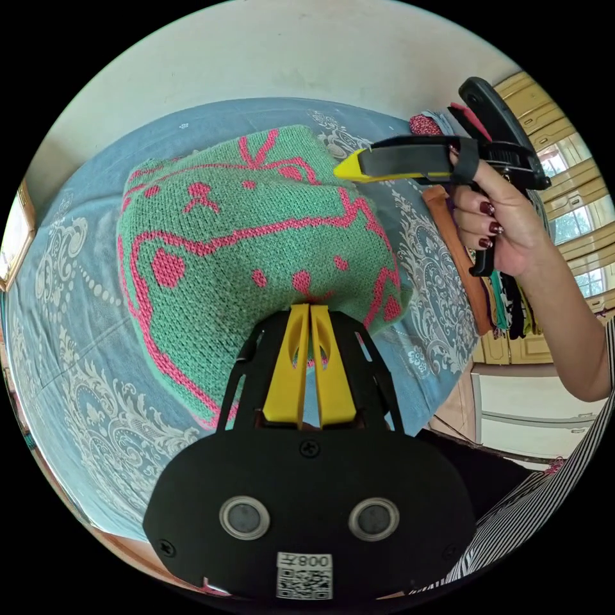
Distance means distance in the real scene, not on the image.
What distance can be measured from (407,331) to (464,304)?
28.4cm

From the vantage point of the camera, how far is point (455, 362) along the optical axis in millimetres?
351

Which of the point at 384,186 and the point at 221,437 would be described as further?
the point at 384,186

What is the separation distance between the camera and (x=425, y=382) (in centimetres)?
30.7

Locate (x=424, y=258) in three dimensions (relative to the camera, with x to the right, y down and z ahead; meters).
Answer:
(0.272, -0.129, 0.364)

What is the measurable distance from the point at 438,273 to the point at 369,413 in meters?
0.454

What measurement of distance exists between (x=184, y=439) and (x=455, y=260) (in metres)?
0.734

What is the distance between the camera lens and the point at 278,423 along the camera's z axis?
61 millimetres

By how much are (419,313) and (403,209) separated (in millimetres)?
268

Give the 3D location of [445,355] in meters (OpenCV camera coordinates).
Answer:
(0.316, 0.098, 0.341)

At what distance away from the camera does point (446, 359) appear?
0.340 meters

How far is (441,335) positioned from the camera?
34.6cm

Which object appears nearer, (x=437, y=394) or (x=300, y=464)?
(x=300, y=464)

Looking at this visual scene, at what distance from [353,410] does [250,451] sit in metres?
0.040

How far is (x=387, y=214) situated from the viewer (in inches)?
13.71

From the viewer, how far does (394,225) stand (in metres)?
0.348

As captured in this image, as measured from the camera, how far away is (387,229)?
12.85 inches

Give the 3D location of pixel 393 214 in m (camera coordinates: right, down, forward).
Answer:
(0.194, -0.229, 0.355)

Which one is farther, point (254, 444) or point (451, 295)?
point (451, 295)

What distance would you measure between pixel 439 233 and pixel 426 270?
0.171 m

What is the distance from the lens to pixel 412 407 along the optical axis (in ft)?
0.956
